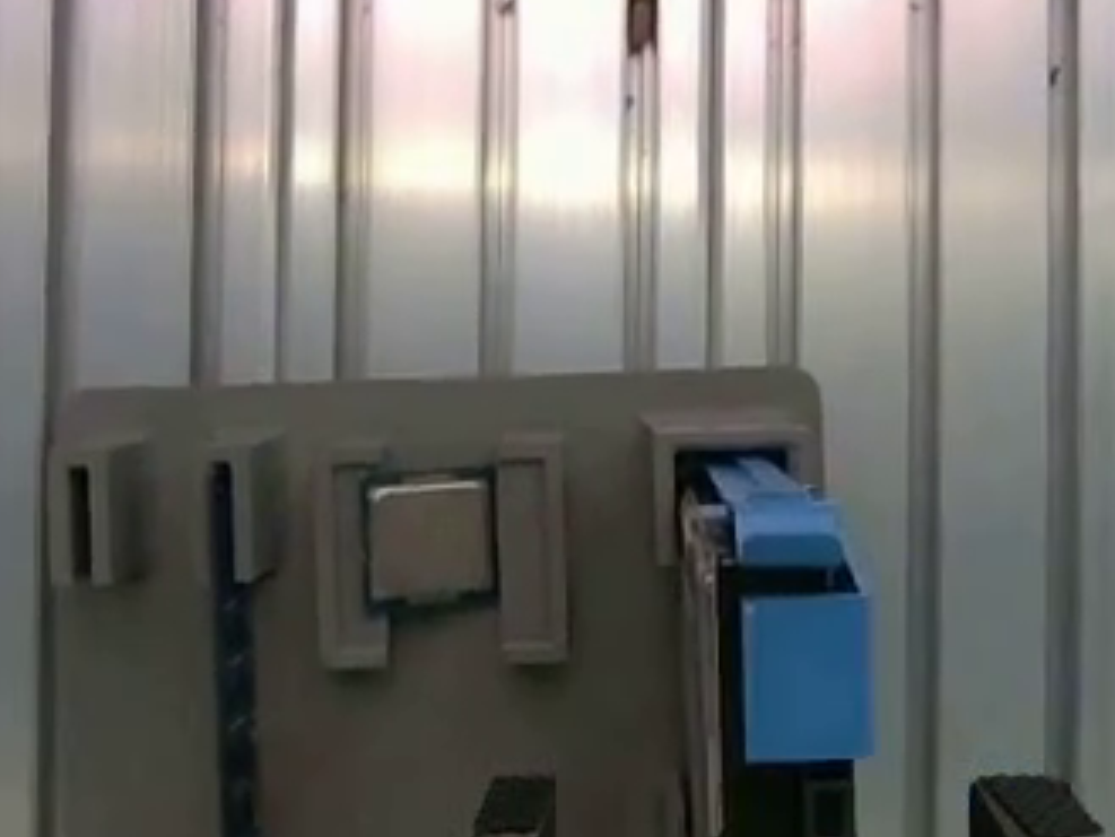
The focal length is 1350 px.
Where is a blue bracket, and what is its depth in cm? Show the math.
Pixel: (801, 631)
Endpoints: (739, 617), (867, 600)
Span in pixels = sqrt((867 - 739)^2 + (617 - 600)^2) = 129 px
True span: about 2.1 cm
Distance from the camera = focal length * true span / span in pixels = 1350 * 2.1 / 129 = 22.0 cm
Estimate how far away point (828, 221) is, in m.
0.379
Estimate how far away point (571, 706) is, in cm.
36.2
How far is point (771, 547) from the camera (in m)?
0.211
